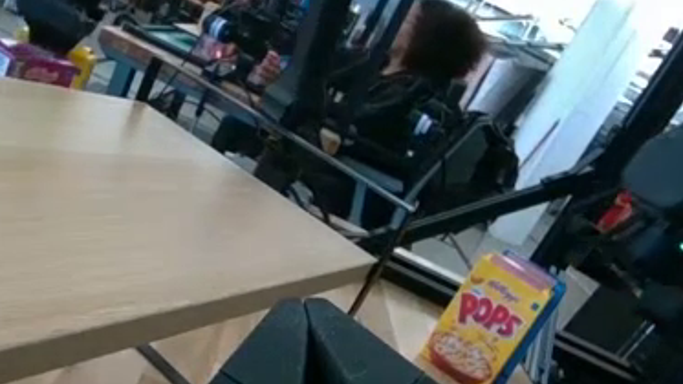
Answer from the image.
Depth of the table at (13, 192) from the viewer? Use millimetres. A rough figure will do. ~209 mm
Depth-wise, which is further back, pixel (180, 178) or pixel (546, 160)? Pixel (546, 160)
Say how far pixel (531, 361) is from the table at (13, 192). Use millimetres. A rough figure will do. ~674 mm
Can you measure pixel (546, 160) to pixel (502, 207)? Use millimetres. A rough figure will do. ~4745 mm
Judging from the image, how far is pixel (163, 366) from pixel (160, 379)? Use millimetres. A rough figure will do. ~10 mm
